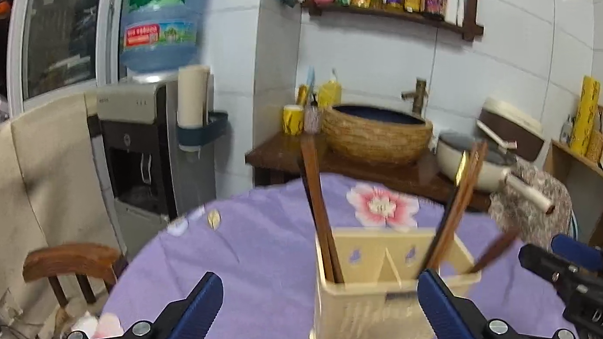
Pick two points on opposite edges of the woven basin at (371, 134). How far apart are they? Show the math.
Physical span ≈ 34.8 cm
Edges: (322, 125), (428, 144)
Apparent span = √((428 − 322)² + (144 − 125)²) = 108 px
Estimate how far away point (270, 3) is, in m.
0.72
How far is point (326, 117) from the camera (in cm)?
83.9
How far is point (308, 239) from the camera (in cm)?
46.8
